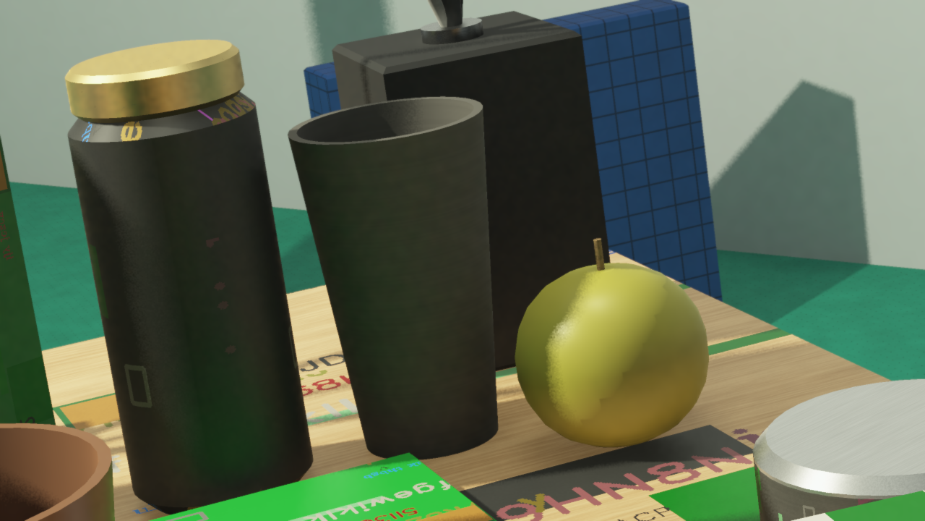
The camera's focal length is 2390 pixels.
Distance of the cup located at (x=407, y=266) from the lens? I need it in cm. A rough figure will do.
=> 77 centimeters
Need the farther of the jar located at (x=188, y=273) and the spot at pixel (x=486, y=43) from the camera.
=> the spot at pixel (x=486, y=43)
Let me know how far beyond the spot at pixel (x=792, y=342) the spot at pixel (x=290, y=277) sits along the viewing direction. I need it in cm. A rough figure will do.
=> 304 centimeters
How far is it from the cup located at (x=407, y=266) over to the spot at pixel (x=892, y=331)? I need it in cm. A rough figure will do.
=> 250 centimeters
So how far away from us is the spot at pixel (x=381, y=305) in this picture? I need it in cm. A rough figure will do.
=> 78 centimeters
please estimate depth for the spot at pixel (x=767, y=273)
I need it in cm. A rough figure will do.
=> 354 centimeters
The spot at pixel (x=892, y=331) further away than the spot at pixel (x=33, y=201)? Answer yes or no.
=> no
